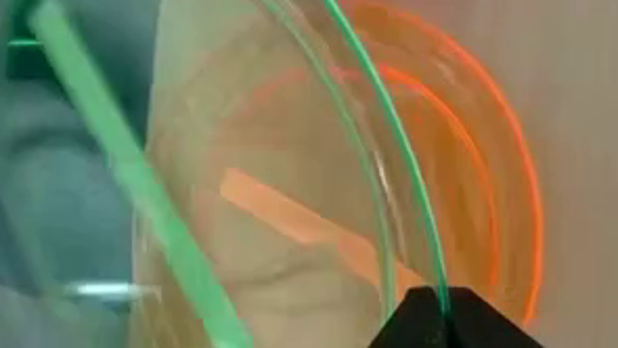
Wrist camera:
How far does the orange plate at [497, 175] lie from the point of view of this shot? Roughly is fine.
20 cm
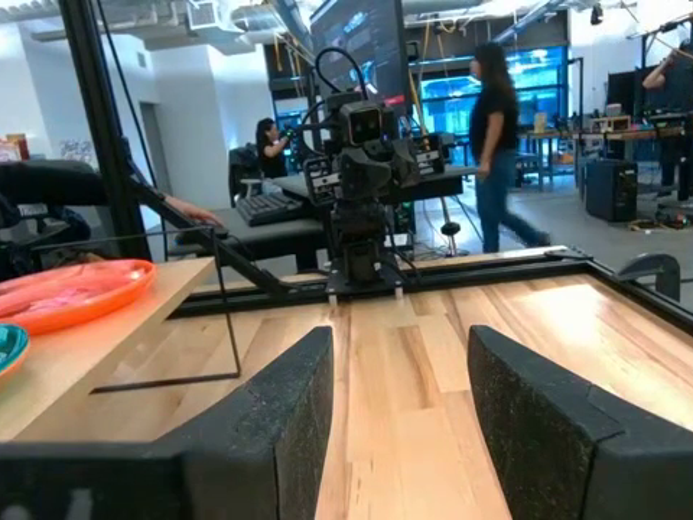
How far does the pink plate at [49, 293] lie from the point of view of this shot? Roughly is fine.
43 cm
